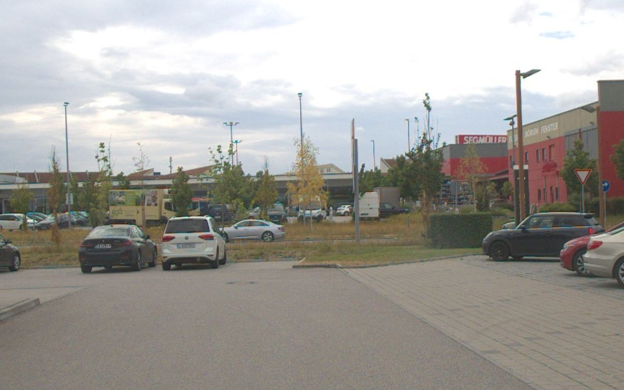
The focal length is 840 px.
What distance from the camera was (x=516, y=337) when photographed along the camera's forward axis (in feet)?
34.1

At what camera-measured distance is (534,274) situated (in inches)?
778

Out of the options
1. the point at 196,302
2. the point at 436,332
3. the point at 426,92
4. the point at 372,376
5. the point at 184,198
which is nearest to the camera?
the point at 372,376

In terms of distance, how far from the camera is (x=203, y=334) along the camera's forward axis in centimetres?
1069

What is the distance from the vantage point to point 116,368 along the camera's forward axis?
8.26m

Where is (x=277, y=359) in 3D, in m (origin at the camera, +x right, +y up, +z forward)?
(-0.36, -1.65, 8.79)

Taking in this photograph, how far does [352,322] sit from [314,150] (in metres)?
52.9

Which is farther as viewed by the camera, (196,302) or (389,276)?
(389,276)

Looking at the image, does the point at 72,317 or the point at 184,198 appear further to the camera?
the point at 184,198

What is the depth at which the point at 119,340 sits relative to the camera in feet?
33.2

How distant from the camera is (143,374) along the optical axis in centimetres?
803

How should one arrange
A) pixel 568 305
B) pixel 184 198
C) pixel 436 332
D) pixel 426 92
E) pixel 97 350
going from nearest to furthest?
pixel 97 350 → pixel 436 332 → pixel 568 305 → pixel 426 92 → pixel 184 198

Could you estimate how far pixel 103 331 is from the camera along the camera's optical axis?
1092 cm

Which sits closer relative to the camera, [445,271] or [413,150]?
[445,271]

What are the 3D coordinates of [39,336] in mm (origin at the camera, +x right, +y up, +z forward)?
(-3380, -1676, 10512)

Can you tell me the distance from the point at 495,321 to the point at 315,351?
3569 mm

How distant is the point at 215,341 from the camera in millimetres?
10014

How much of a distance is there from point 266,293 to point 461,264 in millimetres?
9515

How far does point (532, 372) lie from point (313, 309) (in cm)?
580

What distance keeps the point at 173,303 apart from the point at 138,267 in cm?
1251

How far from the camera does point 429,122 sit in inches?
1394

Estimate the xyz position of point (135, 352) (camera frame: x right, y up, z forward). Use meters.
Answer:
(-1.93, -1.65, 9.23)

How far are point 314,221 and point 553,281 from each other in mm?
53065
